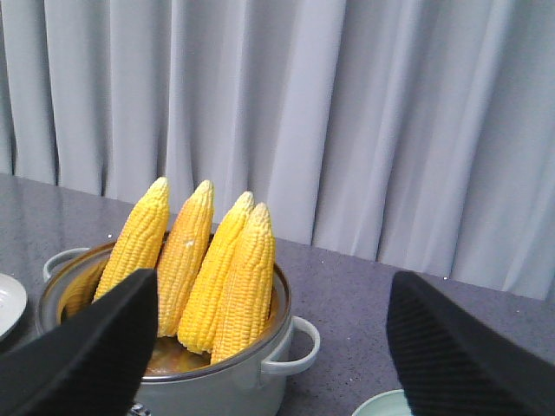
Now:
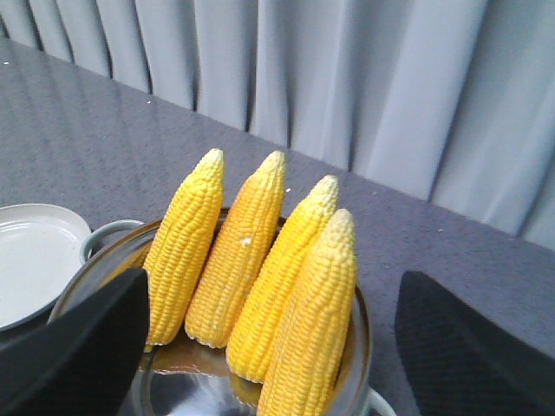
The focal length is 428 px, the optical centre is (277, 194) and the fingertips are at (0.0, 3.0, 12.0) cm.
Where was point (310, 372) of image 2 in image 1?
[250, 312]
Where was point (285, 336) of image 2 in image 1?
[230, 294]
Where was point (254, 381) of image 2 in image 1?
[202, 351]
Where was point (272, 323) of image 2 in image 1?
[216, 297]
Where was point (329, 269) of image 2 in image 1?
[257, 239]
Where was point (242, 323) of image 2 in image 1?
[191, 305]
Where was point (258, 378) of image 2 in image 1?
[207, 344]
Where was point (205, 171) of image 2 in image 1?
[155, 192]
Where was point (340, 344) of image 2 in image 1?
[268, 292]
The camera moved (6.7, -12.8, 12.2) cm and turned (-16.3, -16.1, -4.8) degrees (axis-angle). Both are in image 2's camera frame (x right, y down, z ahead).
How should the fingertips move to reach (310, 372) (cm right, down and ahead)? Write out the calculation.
In image 1: (250, 312)
Lens distortion: small
Corrected for the turn = (250, 312) rotated by (16.3, 16.1, 4.8) degrees = (367, 190)
Parallax in y = 190 - 372 = -182 px
Pixels from centre = 190 - 194 = -4 px
Depth = (focal length * move down - pixels from centre * move ahead) / parallax = (428 * (-12.8) - (-4) * 12.2) / (-182) = (-5478.4 - (-48.8)) / (-182) = -5429.6 / (-182) = 29.8 cm
Right of the camera = (x - centre x) * depth / focal length = (310 - 277) * 29.8 / 428 = 2.3 cm
Down from the camera = (y - centre y) * depth / focal length = (372 - 194) * 29.8 / 428 = 12.4 cm
From the fingertips = (right, down, depth) - fingertips = (2.3, 12.4, 29.8) - (0.0, 3.0, 12.0) = (2.3, 9.4, 17.8) cm
If I closed now, would that point be between the fingertips? no
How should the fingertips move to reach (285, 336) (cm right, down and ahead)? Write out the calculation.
In image 1: (230, 294)
Lens distortion: small
Corrected for the turn = (230, 294) rotated by (16.3, 16.1, 4.8) degrees = (349, 171)
Parallax in y = 171 - 336 = -165 px
Pixels from centre = 171 - 194 = -23 px
Depth = (focal length * move down - pixels from centre * move ahead) / parallax = (428 * (-12.8) - (-23) * 12.2) / (-165) = (-5478.4 - (-280.6)) / (-165) = -5197.8 / (-165) = 31.5 cm
Right of the camera = (x - centre x) * depth / focal length = (285 - 277) * 31.5 / 428 = 0.6 cm
Down from the camera = (y - centre y) * depth / focal length = (336 - 194) * 31.5 / 428 = 10.5 cm
From the fingertips = (right, down, depth) - fingertips = (0.6, 10.5, 31.5) - (0.0, 3.0, 12.0) = (0.6, 7.5, 19.5) cm
If I closed now, would that point be between the fingertips? no
